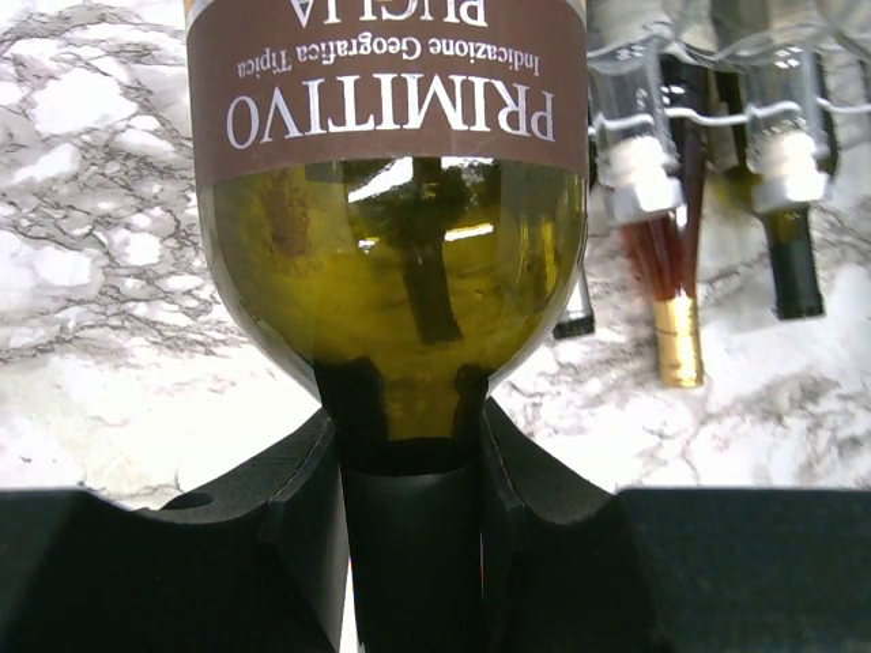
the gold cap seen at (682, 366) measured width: 2.7 centimeters
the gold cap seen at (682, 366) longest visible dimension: 6.3 centimeters
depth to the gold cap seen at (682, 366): 37.0 centimeters
